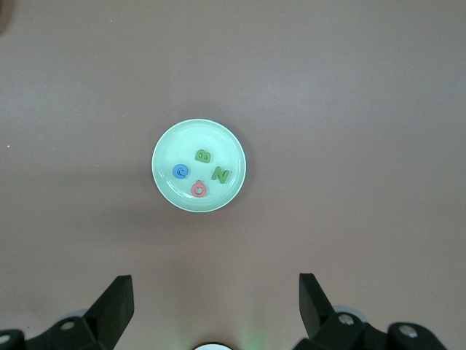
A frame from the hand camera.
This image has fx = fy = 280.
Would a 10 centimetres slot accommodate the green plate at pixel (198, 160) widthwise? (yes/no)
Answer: no
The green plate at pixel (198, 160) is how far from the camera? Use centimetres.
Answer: 61.4
